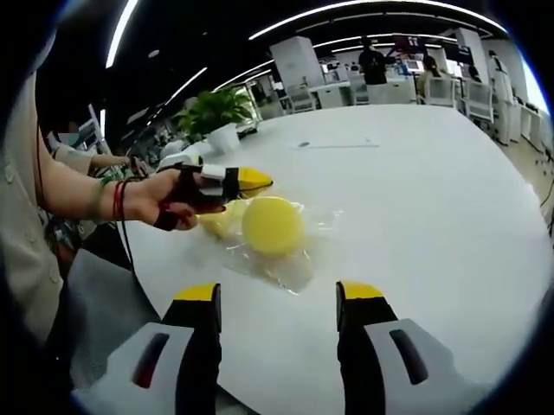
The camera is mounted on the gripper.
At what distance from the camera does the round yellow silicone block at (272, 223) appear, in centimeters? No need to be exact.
around 23 cm
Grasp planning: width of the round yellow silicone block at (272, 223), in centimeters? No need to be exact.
around 8 cm
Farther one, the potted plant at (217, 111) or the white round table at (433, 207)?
the potted plant
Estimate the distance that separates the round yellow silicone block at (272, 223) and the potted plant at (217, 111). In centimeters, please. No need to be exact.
around 71 cm
